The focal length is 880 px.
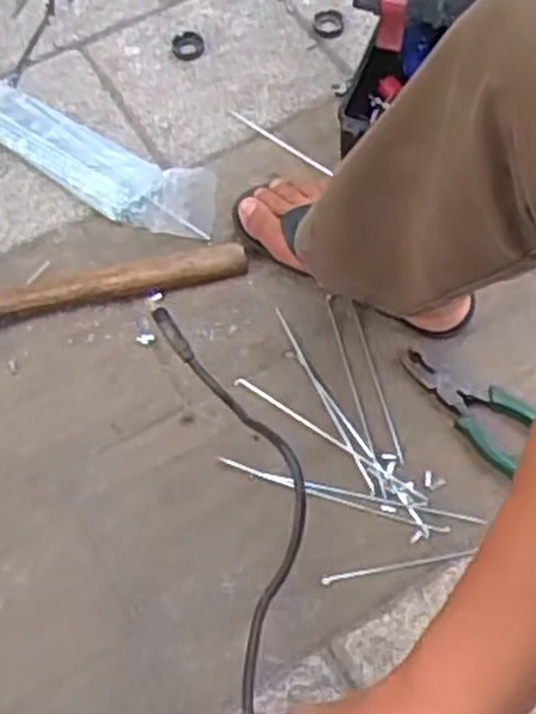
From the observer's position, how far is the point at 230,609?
2.473 feet

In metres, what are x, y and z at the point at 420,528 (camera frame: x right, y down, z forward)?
(0.135, 0.152, 0.781)

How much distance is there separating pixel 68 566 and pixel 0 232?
36.0 centimetres

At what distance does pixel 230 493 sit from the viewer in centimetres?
80.1

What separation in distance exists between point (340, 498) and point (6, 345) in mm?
358

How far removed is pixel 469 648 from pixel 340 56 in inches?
31.86

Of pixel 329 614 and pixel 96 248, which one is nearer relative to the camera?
pixel 329 614

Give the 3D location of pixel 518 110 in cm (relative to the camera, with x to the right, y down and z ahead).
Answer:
(11.9, -11.7, 41.4)

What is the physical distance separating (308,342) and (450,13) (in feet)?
1.070

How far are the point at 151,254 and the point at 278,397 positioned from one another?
0.214 m

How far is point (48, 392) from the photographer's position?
0.836m

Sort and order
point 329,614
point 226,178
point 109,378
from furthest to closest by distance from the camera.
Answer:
point 226,178 → point 109,378 → point 329,614

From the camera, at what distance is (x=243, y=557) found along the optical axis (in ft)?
2.529

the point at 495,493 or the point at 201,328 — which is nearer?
the point at 495,493

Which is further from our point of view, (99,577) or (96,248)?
(96,248)

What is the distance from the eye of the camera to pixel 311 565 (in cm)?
76.8

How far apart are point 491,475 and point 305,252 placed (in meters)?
0.268

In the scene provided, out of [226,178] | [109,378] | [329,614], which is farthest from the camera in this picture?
[226,178]

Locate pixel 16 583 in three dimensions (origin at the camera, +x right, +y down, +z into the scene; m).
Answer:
(-0.216, 0.195, 0.766)

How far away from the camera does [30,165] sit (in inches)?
37.50

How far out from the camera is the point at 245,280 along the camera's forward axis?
89.9 cm

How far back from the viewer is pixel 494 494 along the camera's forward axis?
78.6cm

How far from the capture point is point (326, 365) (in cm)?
84.9
